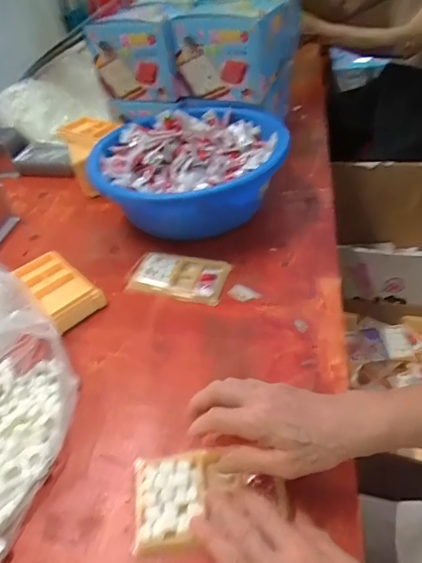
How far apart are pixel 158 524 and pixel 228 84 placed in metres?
0.668

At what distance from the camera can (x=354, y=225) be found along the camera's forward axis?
1064 millimetres

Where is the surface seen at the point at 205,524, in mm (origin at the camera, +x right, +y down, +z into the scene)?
(-5, 199, 318)

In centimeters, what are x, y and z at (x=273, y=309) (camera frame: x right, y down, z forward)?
(8.3, 3.7, 51.0)

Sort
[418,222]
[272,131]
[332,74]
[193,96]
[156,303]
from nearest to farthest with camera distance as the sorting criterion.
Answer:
[156,303], [272,131], [193,96], [418,222], [332,74]

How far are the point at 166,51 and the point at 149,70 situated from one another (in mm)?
49

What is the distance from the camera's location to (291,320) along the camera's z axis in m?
0.494

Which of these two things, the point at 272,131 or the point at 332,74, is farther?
the point at 332,74

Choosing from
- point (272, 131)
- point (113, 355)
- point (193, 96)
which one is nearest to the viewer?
point (113, 355)

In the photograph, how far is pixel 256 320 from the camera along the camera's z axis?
19.40 inches

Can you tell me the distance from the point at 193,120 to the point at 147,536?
0.645 meters

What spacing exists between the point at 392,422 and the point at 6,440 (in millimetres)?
367

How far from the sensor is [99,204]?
731mm

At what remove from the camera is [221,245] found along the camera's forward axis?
61.5 centimetres

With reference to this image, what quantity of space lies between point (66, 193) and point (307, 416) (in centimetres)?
68.9

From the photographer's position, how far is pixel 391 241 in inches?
43.40

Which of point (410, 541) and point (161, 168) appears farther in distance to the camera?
point (161, 168)

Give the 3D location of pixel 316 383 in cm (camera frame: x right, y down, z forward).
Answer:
(11.8, 11.4, 43.4)

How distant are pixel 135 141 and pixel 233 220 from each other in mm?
239

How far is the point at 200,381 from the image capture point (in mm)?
441

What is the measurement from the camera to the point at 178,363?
1.515 feet

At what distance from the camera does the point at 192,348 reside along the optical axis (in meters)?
0.478
